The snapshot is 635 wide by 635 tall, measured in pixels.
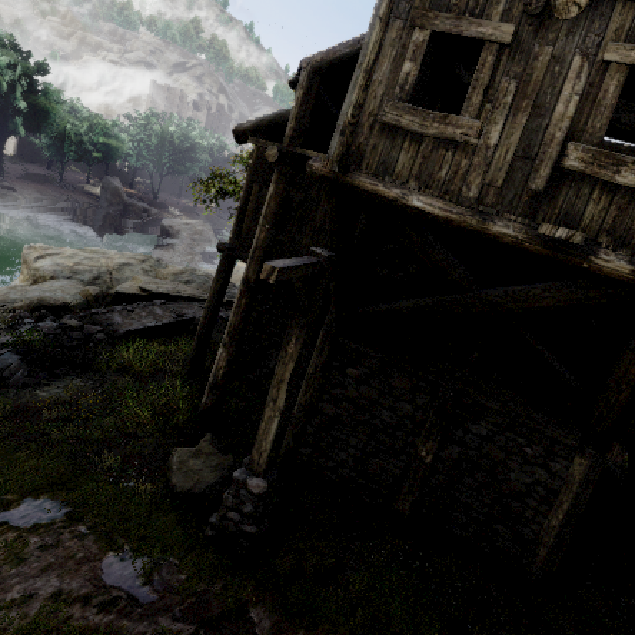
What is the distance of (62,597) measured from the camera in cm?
608

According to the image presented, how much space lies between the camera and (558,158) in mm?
4941

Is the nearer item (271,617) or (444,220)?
(444,220)

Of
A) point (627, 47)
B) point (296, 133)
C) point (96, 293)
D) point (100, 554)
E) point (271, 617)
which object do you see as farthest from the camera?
point (96, 293)

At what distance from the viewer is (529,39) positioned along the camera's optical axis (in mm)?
4959

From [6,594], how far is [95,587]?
3.01 feet

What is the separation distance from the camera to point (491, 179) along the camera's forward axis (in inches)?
208

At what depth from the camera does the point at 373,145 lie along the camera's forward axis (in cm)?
597

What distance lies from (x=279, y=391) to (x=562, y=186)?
4.65m

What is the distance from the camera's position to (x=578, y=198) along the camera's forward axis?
4.89 metres

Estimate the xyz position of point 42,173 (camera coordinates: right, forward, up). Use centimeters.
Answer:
(-3159, 5665, 1692)

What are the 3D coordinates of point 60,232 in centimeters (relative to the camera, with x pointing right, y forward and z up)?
(-2166, 4177, 744)

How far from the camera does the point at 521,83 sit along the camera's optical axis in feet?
16.5

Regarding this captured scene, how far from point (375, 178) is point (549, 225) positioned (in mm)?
2345

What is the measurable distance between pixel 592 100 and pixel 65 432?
1071 cm

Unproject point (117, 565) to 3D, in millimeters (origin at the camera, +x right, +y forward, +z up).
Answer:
(-2580, 6585, -3248)

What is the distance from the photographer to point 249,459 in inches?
286

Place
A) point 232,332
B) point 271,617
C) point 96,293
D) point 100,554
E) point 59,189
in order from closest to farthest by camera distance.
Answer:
point 271,617
point 100,554
point 232,332
point 96,293
point 59,189

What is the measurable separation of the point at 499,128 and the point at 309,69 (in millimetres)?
4764

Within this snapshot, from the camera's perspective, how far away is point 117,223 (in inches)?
2040

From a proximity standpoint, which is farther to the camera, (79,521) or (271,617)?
(79,521)

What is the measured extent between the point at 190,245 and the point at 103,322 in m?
33.6

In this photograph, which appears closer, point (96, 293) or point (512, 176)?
point (512, 176)
